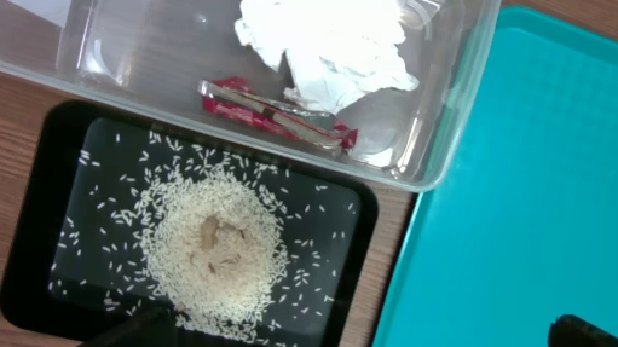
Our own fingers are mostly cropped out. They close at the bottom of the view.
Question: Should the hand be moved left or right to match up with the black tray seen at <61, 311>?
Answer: Going by the photo, left.

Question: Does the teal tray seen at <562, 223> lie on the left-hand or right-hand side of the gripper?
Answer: For the teal tray seen at <562, 223>, it's right.

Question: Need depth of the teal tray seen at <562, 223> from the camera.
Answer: About 39.4 cm from the camera.

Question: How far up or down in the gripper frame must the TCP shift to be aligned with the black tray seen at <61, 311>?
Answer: Move the gripper 17.3 cm down.

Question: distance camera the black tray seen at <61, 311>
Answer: Approximately 34.3 cm.

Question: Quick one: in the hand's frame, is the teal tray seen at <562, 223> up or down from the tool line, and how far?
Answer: It's 12.9 cm down.

